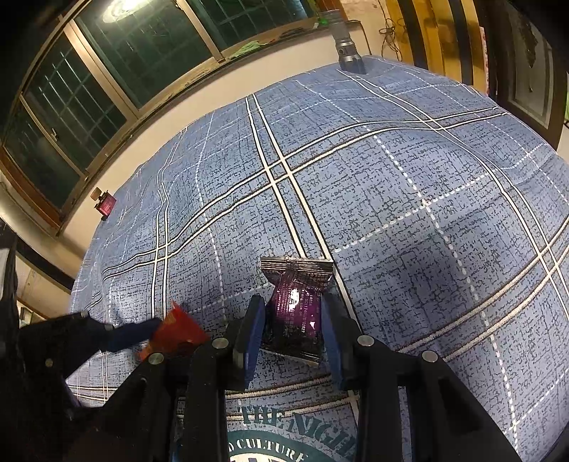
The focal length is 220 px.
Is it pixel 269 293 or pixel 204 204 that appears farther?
pixel 204 204

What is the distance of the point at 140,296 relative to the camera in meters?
0.181

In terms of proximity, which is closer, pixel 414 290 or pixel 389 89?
pixel 414 290

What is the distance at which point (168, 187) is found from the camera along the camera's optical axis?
0.242 meters

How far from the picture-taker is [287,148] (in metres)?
0.173

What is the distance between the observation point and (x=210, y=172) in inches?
7.77

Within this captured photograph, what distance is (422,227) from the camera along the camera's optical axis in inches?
4.43

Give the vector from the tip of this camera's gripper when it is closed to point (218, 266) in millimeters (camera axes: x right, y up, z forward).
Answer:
(-55, 20, 31)

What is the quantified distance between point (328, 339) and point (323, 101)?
0.222 metres

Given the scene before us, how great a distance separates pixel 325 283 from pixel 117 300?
221 millimetres

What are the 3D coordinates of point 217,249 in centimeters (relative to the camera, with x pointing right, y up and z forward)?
(-5.7, -0.4, 16.5)

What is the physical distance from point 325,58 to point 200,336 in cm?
129.3

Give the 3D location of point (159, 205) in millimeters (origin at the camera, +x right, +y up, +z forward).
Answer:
(-166, 50, 241)

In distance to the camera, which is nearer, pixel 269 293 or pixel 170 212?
pixel 269 293

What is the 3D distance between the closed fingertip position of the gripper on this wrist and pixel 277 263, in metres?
0.027

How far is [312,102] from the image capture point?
201mm

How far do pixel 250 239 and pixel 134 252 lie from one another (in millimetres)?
176

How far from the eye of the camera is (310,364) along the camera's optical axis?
0.354 feet

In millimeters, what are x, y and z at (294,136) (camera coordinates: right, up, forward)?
(4, 96, 177)

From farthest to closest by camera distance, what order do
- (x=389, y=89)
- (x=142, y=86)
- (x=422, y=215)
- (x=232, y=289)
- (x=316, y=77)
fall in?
(x=142, y=86)
(x=316, y=77)
(x=389, y=89)
(x=232, y=289)
(x=422, y=215)

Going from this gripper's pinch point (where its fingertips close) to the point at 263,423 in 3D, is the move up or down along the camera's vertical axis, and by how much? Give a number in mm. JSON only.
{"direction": "down", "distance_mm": 69}

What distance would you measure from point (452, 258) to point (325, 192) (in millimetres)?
93

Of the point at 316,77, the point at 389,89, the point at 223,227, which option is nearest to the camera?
the point at 223,227

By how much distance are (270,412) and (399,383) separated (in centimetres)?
7.9

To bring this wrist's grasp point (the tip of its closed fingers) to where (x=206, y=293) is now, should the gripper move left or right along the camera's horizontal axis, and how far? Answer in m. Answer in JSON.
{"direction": "left", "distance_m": 0.065}

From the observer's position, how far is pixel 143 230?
0.237 metres

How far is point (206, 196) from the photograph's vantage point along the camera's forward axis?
188mm
